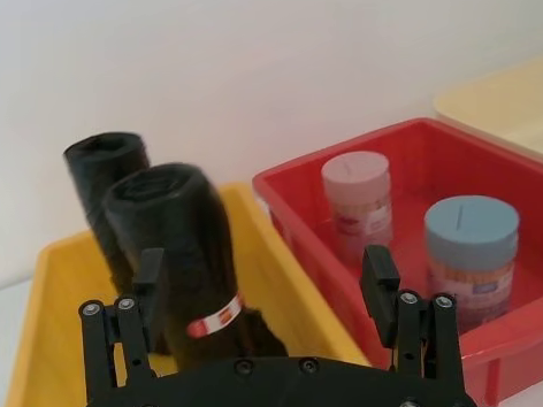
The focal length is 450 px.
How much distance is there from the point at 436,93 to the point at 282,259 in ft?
1.243

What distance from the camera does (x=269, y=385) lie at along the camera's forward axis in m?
0.109

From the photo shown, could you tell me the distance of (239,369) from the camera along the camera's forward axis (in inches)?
4.48

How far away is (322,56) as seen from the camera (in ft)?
1.615

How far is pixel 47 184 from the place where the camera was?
41.1 centimetres

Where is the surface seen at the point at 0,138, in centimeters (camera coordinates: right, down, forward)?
(-23.4, -5.6, 38.1)

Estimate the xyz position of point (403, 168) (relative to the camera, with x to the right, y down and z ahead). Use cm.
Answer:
(13.3, -3.5, 46.7)

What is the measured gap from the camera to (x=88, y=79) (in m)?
0.397

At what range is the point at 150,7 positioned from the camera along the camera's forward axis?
39.7 centimetres

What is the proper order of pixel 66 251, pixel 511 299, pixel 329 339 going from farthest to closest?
pixel 66 251
pixel 511 299
pixel 329 339

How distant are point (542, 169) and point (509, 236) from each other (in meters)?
0.109

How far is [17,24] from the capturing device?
359 millimetres

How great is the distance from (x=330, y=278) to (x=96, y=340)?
17.6 cm

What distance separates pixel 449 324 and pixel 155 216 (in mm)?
121

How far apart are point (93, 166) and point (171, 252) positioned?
0.097 metres

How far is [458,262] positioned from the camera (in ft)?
0.880

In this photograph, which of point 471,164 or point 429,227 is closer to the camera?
point 429,227

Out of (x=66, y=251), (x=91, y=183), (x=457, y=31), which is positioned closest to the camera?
(x=91, y=183)

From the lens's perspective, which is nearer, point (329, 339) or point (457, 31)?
point (329, 339)

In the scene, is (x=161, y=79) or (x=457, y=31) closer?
(x=161, y=79)

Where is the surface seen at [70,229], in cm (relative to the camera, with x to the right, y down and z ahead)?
(-19.7, 2.5, 43.5)

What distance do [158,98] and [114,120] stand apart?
0.151 feet

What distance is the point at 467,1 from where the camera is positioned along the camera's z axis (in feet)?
1.772
